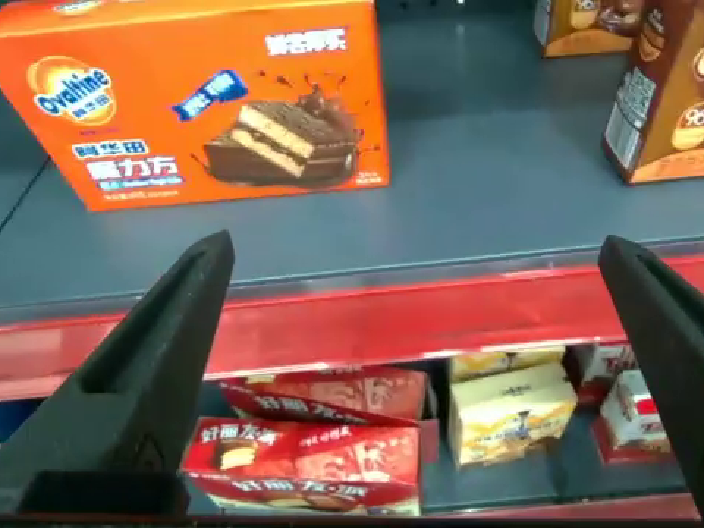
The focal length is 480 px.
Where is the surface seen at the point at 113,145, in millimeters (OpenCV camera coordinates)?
(-135, -67, 284)

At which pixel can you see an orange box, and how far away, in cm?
(198, 101), 26.3 cm

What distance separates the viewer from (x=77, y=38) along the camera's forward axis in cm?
24.1

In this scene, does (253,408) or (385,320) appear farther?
(253,408)

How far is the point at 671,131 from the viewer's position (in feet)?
0.748

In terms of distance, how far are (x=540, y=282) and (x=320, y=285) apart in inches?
4.26

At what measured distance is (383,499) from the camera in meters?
0.522

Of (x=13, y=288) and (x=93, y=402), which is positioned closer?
(x=93, y=402)

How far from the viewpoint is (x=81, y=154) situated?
0.947ft

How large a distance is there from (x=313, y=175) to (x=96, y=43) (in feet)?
0.410

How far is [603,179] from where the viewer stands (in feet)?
0.872

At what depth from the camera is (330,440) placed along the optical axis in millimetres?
522

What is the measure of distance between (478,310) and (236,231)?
0.471 feet

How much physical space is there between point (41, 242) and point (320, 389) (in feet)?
1.098

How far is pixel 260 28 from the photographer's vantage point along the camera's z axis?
23.5 cm

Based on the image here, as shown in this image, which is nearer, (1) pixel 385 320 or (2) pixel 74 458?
(2) pixel 74 458

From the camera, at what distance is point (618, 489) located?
1.759ft

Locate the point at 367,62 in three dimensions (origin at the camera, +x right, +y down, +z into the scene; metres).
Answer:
(0.008, -0.102, 0.243)
